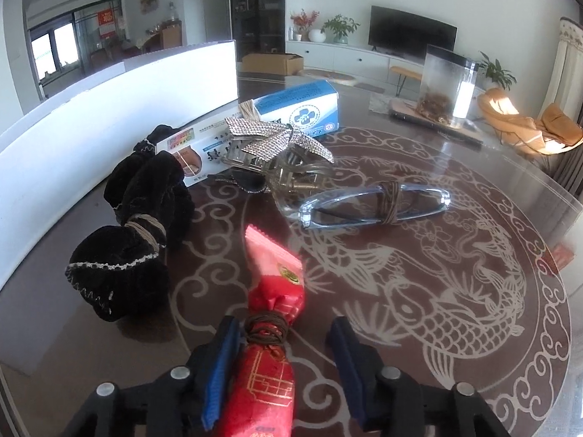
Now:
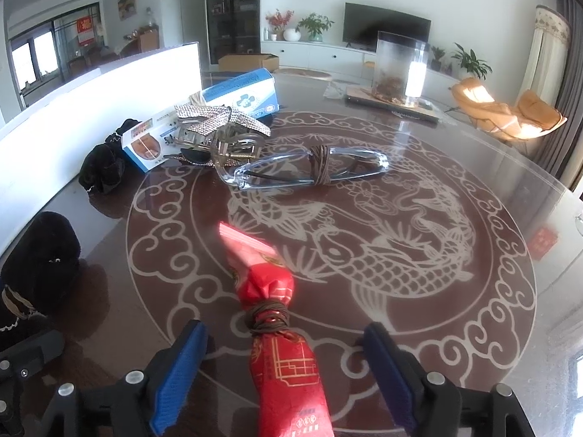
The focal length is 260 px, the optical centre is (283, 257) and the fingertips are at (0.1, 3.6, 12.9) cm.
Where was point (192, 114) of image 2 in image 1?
[248, 132]
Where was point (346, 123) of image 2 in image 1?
[397, 145]
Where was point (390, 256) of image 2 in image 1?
[457, 313]
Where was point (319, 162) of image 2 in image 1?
[389, 200]
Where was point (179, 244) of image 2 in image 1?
[235, 292]
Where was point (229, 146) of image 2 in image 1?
[293, 176]
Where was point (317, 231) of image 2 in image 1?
[388, 283]
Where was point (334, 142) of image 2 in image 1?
[391, 168]
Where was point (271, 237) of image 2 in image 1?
[341, 290]
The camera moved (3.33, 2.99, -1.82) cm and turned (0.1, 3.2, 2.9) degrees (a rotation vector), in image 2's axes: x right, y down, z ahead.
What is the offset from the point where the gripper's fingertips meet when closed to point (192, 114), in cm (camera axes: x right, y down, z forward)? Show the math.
Match in image 1: (248, 132)
Lens distortion: too large to triangulate
Estimated depth ≈ 16.2 cm
Right of the camera ≈ -6.7 cm
Down from the camera ≈ -10.5 cm
Offset = (right, down, depth) - fingertips = (-6.7, -10.5, 16.2) - (0.1, 3.6, 12.9) = (-6.8, -14.1, 3.3) cm
Is that point where the fingertips would close? no
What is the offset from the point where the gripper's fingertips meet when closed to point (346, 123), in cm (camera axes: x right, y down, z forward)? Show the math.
Match in image 1: (397, 145)
Lens distortion: too large to triangulate
Estimated depth ≈ 28.2 cm
Right of the camera ≈ 7.7 cm
Down from the camera ≈ -16.4 cm
Offset = (right, down, depth) - fingertips = (7.7, -16.4, 28.2) - (0.1, 3.6, 12.9) = (7.6, -20.0, 15.3) cm
Is that point where the fingertips would close? no
